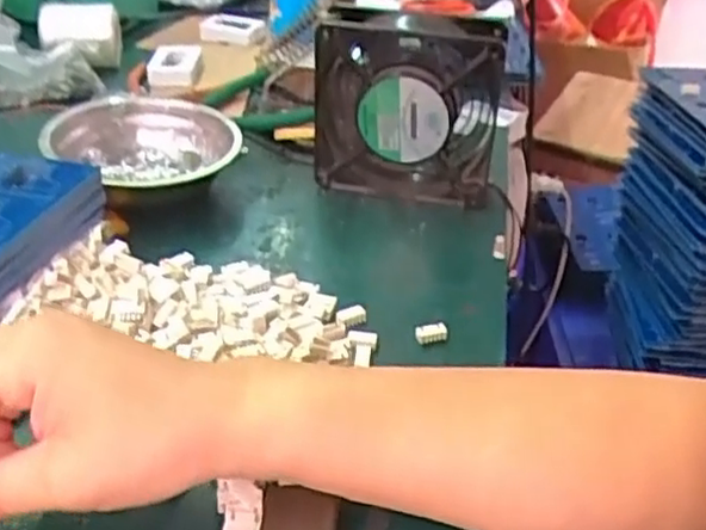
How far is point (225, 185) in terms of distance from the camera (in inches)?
22.81

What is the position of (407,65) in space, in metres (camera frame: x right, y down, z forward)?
(0.034, -0.127, 0.511)

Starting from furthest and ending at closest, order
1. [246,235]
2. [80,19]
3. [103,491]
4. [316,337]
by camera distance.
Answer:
[80,19] → [246,235] → [316,337] → [103,491]

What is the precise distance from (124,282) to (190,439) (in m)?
0.154

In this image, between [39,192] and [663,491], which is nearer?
[663,491]

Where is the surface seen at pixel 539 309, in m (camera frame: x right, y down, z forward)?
(0.201, 0.048, 0.865)

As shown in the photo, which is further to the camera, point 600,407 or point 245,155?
point 245,155

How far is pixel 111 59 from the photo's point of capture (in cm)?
73.0

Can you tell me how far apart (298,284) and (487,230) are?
0.147 m

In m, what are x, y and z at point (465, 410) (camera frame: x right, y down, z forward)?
(0.043, 0.055, 0.305)

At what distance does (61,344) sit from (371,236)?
0.283 metres

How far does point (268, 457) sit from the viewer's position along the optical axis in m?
0.295

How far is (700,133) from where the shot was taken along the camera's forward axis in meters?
0.705

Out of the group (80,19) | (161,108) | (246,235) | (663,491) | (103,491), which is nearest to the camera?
(103,491)

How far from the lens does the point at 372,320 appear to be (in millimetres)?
439

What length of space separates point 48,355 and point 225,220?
27.8cm

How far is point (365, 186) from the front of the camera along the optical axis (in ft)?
1.880

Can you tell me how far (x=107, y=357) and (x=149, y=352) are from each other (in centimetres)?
2.6

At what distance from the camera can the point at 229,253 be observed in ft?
1.621

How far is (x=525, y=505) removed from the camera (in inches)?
12.07

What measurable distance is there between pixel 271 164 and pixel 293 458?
34.7cm

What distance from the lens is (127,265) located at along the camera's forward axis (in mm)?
422

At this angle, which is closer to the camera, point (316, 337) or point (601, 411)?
point (601, 411)
